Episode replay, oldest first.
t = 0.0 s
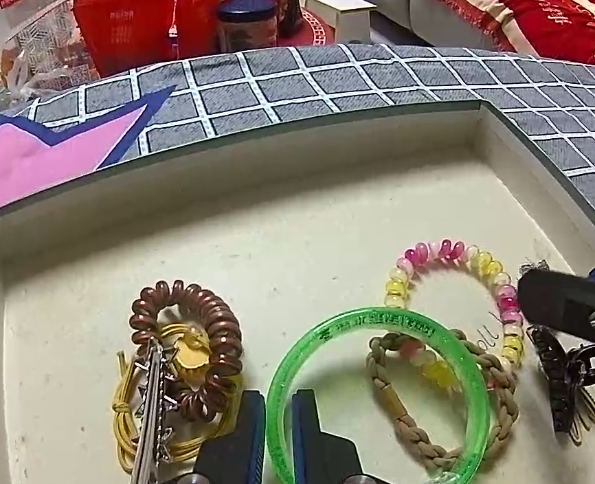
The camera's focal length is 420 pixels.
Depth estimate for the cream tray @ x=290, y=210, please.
20.7 centimeters
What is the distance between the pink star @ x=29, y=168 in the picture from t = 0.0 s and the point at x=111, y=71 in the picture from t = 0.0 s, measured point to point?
41.3 centimeters
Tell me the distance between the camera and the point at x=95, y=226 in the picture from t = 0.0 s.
18.6 centimeters
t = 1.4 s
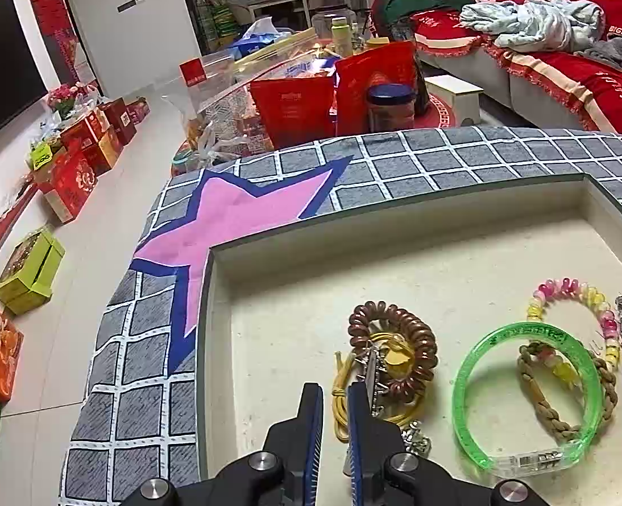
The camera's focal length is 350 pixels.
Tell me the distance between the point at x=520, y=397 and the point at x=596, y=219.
17.1 centimeters
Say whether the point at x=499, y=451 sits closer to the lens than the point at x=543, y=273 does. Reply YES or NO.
YES
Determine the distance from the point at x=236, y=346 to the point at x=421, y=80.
84.8 centimeters
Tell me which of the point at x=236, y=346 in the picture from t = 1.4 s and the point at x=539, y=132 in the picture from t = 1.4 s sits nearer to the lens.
the point at x=236, y=346 in the picture from t = 1.4 s
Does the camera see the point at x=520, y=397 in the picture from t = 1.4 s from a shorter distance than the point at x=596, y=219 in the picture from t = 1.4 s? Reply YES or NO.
YES
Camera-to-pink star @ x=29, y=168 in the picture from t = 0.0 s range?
23.8 centimeters
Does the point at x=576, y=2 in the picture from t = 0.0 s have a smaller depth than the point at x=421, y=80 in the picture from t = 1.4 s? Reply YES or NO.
NO
